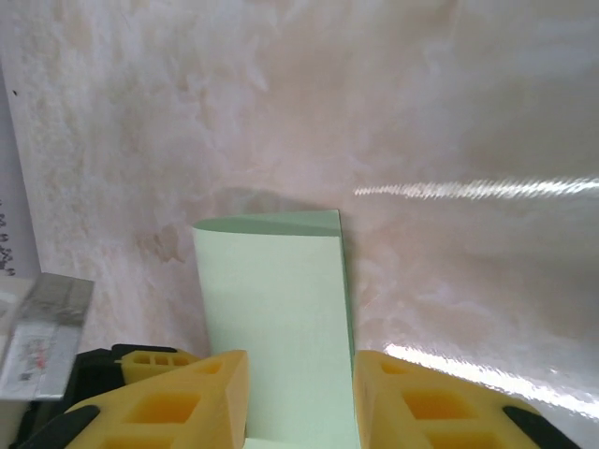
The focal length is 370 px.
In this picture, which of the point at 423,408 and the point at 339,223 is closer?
the point at 423,408

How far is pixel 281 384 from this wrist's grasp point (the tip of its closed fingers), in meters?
0.088

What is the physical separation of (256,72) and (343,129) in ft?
0.186

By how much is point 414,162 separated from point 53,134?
1.495 feet

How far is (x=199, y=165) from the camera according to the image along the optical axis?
0.701 feet

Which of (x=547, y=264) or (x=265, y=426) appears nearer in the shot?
(x=547, y=264)

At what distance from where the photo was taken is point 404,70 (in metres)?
0.119

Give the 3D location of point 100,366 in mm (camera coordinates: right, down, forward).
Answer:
(-109, 75, 199)

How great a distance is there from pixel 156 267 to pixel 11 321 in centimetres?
15.0

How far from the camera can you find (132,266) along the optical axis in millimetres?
315

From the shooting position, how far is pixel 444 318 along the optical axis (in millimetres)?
122

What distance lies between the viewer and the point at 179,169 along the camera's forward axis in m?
0.231

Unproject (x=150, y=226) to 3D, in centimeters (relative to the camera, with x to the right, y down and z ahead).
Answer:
(-11.2, -0.1, 27.6)

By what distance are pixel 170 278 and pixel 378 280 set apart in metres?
0.177

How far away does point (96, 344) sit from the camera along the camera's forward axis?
1.438ft

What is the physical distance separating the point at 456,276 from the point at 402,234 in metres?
0.022

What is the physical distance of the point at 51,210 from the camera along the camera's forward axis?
49.2 centimetres

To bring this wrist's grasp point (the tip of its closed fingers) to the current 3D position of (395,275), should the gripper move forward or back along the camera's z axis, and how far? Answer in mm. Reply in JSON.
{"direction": "forward", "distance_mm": 40}

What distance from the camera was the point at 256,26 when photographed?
16.4 cm

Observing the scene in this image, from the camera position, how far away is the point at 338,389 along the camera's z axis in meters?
0.158

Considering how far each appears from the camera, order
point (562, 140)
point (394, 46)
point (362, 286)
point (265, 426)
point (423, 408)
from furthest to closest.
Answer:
point (265, 426) → point (362, 286) → point (394, 46) → point (562, 140) → point (423, 408)

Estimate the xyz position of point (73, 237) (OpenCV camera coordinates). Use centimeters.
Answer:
(-27.1, 1.0, 43.7)

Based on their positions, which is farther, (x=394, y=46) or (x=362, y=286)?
(x=362, y=286)

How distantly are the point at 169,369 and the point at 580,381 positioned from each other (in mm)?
198

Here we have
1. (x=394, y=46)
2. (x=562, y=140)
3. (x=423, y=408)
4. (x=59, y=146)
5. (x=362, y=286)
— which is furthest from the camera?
(x=59, y=146)

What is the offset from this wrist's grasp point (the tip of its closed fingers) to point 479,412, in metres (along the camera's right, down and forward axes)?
(0.029, -0.004, -0.032)

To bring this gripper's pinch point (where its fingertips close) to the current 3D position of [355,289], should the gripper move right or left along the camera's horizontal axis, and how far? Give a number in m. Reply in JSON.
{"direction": "right", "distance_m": 0.021}
